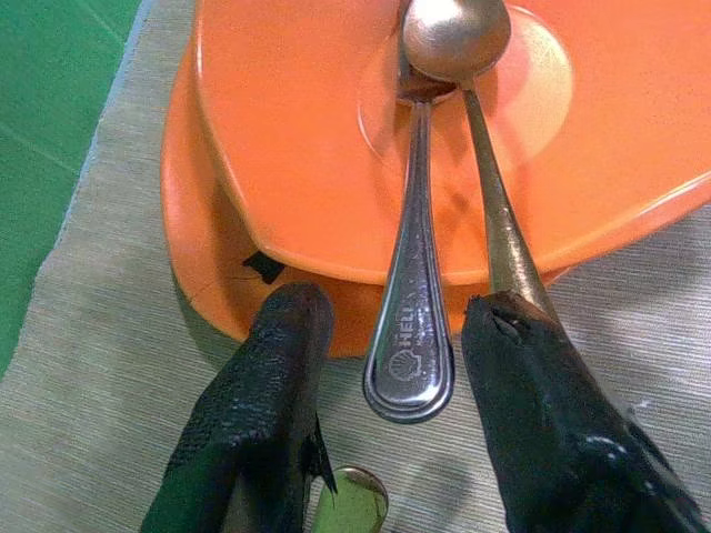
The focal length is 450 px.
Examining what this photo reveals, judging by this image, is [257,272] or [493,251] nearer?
[493,251]

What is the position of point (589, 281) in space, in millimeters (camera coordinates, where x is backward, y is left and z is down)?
(-182, -93, 6)

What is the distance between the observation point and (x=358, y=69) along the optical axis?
20.5 centimetres

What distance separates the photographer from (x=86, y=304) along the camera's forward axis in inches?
10.16

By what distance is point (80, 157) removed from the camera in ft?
0.867

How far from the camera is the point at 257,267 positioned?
18.6cm

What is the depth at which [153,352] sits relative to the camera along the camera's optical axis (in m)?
0.243

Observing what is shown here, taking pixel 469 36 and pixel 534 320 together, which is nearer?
pixel 534 320

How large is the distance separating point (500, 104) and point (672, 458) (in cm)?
14.5

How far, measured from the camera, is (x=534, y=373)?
0.229 ft

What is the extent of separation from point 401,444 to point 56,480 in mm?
190

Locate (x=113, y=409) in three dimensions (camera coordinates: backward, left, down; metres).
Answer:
(-0.242, 0.130, 0.076)

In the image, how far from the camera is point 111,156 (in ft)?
0.897

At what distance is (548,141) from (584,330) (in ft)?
0.247

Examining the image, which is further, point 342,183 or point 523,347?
point 342,183

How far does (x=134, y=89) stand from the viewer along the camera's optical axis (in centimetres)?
27.8

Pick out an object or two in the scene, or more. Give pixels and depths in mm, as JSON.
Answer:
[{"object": "orange bowl", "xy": [332, 143], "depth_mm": 192}, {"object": "spoon handle", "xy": [414, 323], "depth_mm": 115}]

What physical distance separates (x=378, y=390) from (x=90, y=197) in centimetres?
24.2
